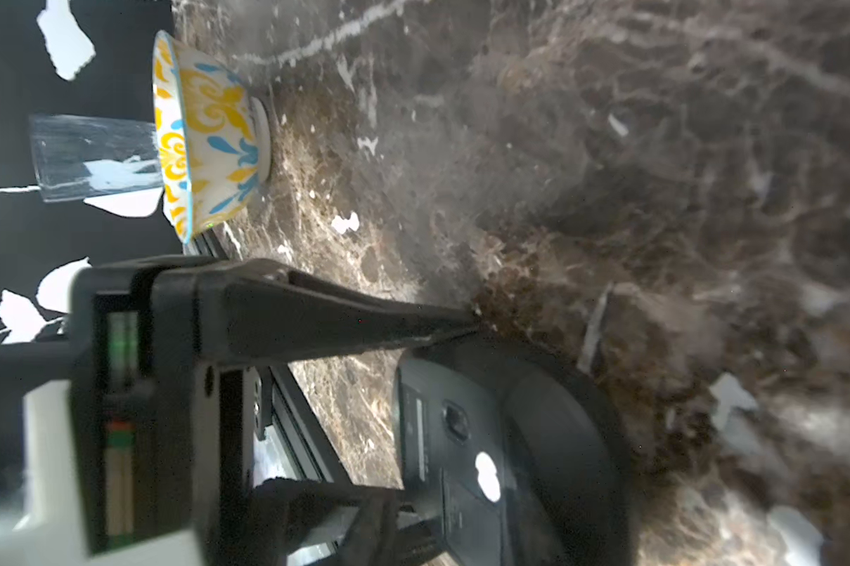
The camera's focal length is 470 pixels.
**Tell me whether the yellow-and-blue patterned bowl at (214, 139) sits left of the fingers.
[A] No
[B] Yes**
B

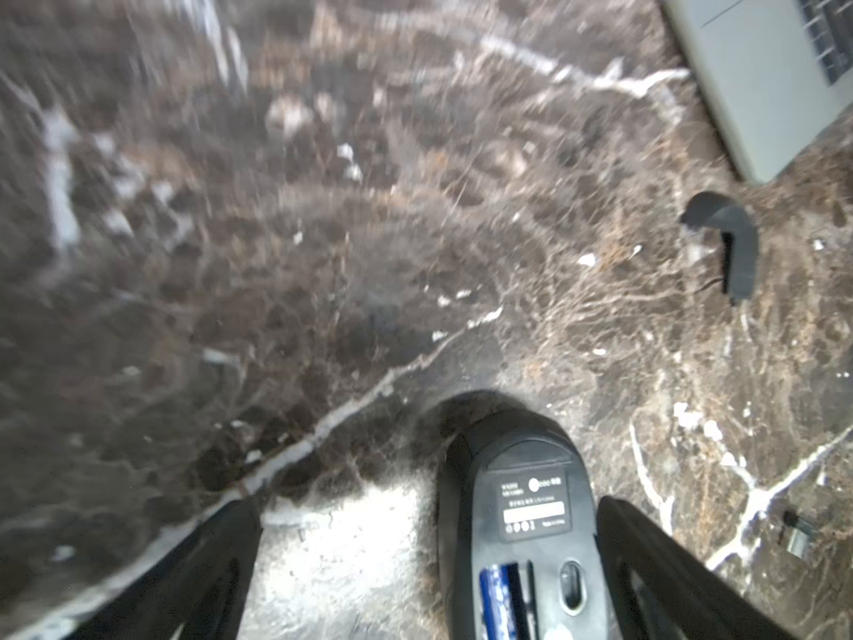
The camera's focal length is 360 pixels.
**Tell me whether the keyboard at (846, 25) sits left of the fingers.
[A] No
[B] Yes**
A

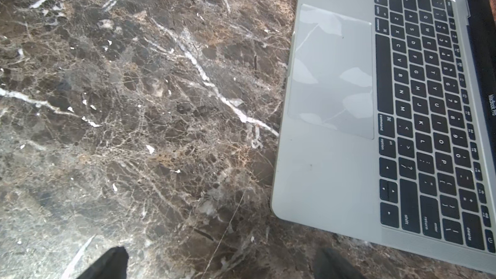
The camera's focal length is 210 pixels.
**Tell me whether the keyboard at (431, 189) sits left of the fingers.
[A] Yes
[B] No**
B

